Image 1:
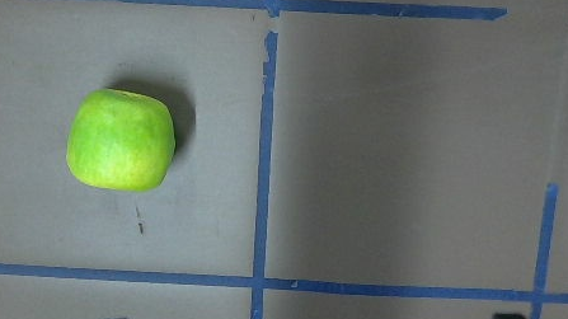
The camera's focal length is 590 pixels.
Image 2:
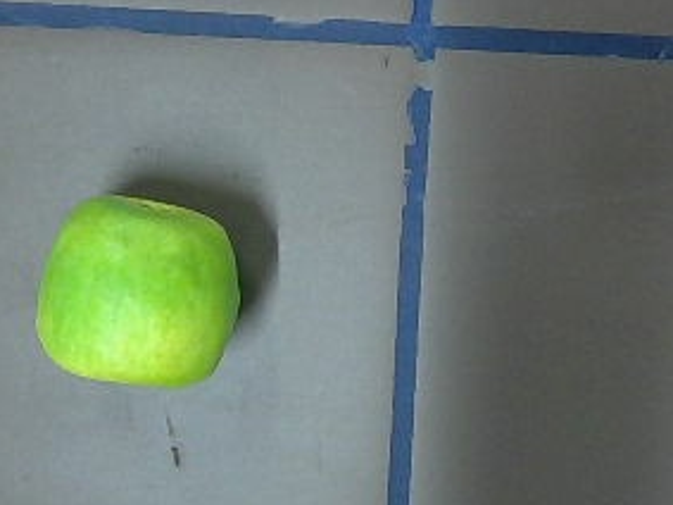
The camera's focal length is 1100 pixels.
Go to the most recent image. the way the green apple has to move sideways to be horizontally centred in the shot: right.
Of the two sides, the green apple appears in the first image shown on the left.
